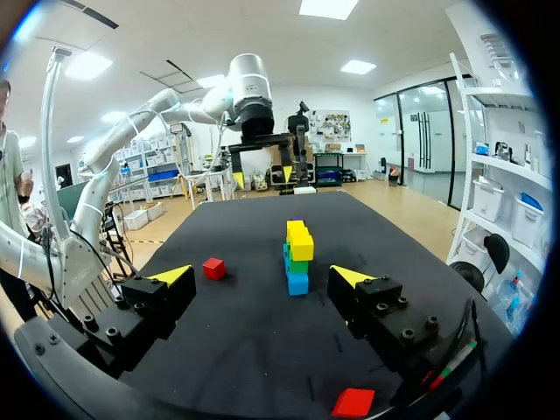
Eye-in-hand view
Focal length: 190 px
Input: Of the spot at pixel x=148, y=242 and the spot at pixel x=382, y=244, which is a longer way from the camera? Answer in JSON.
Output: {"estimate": "spot at pixel x=148, y=242"}
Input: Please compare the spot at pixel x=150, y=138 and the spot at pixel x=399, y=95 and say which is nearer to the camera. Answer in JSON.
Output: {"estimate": "spot at pixel x=399, y=95"}
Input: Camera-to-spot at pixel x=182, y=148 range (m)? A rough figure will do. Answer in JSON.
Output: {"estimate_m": 4.1}
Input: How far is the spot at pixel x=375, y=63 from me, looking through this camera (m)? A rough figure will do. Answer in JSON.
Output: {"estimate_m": 2.3}
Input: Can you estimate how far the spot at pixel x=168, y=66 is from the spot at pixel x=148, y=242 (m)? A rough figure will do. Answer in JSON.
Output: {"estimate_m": 2.8}
